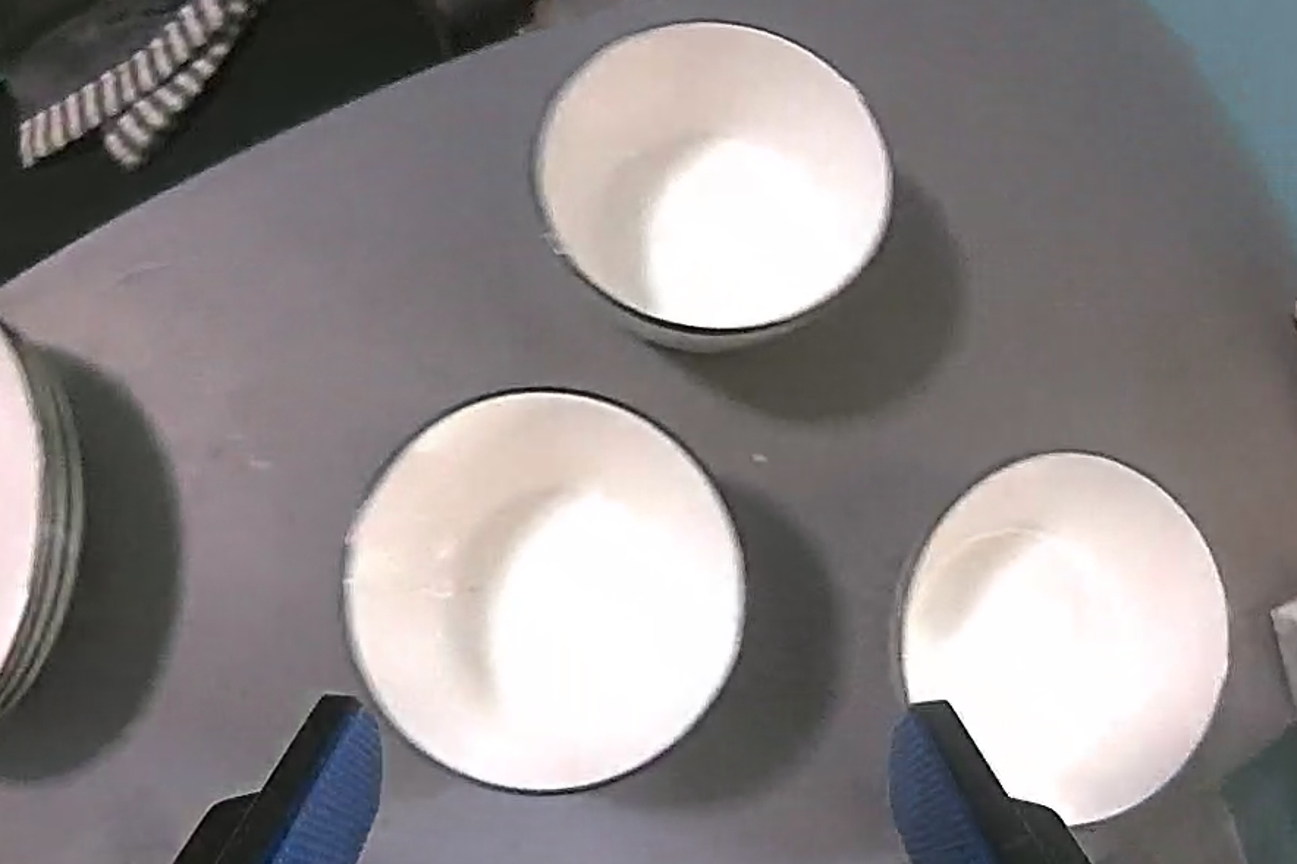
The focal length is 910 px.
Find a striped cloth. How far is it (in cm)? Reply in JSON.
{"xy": [131, 103], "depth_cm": 53.4}
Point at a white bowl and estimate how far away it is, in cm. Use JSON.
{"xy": [546, 580], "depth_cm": 27.8}
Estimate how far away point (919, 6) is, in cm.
31.6
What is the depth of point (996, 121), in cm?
30.7
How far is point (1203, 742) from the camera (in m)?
0.265
